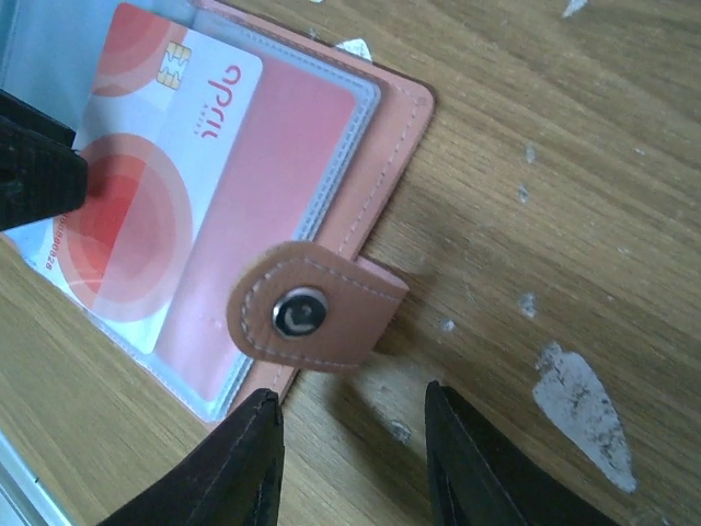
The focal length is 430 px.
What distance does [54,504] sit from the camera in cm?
15.3

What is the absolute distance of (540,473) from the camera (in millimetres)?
58

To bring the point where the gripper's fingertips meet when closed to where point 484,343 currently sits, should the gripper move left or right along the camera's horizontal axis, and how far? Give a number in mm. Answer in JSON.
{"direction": "right", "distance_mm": 28}

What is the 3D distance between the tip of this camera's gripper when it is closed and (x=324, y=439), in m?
0.020

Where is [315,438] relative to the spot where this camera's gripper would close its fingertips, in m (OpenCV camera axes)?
(-0.010, 0.012, 0.015)

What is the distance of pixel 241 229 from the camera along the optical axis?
0.350 feet

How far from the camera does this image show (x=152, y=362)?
0.391 feet

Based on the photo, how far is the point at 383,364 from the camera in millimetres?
103

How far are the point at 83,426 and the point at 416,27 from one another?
162 millimetres

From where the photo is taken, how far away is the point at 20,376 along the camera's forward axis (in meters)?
0.161

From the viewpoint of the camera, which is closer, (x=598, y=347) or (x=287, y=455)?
(x=598, y=347)

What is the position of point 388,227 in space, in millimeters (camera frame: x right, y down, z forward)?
(9, -9, 102)

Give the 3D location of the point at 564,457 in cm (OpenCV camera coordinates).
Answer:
(4.4, 4.0, 8.8)

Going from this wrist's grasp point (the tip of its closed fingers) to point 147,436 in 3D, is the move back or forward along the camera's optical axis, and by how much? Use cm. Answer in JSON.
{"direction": "forward", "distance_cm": 3.9}

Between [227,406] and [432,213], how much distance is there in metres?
0.072

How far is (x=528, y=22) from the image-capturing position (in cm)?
8.9

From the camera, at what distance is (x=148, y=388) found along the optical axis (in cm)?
13.4

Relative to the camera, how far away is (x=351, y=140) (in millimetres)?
95

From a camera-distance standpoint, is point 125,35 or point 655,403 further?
point 125,35

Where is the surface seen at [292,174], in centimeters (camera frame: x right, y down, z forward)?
(-1.4, -2.1, 10.1)

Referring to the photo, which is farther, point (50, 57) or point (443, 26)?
point (50, 57)

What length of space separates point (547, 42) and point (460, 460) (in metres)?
0.084

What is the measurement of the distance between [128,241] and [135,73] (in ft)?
0.153

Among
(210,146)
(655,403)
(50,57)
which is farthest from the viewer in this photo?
(50,57)

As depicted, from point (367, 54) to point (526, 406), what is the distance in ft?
0.290

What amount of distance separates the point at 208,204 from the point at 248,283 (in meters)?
0.049

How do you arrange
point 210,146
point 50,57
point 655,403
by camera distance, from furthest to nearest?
1. point 50,57
2. point 210,146
3. point 655,403
